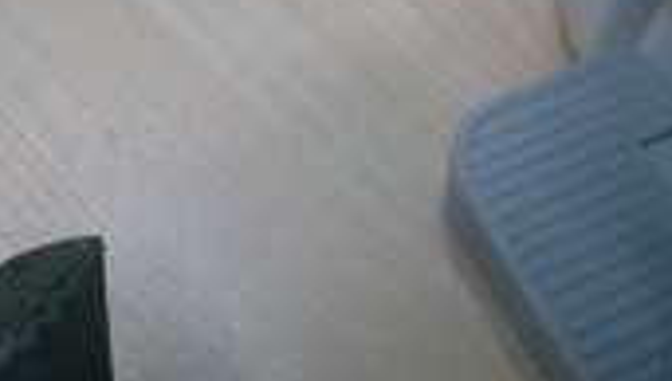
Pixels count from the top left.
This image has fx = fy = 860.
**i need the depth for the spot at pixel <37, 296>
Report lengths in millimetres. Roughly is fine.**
Somewhere near 75 mm.

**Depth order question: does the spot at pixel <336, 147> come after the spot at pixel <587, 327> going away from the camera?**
yes

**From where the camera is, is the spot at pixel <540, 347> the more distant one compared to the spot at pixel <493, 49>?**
no

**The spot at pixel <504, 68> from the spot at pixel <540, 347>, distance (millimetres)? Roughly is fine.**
That's roughly 57 mm.

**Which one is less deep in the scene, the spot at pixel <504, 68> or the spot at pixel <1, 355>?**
That's the spot at pixel <1, 355>.

